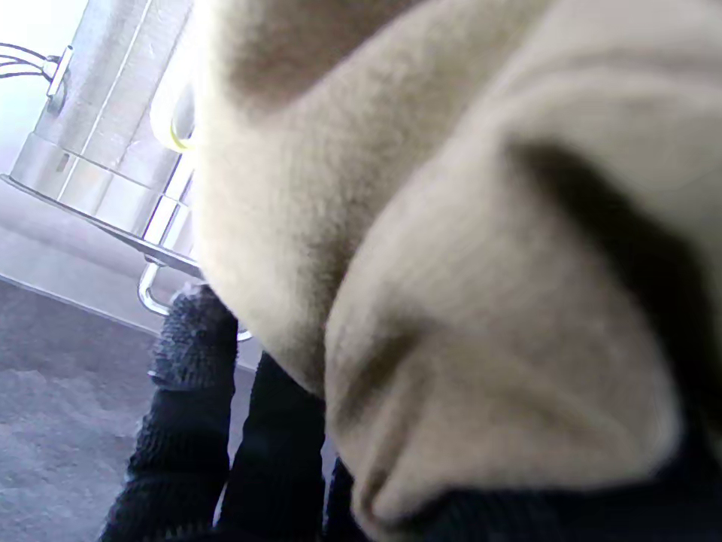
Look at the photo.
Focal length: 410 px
1. Does the spot at column 121, row 102 fall at a range of less than 60 centimeters from the camera?
Yes
2. Please tell me the depth of the spot at column 30, row 473 as seen from the camera. (Unit: cm)
27.8
3. How far away does the spot at column 22, row 238 sit from the point where this was shot (cm)?
26.9
4. distance camera the spot at column 164, row 195
(Unit: cm)
29.1
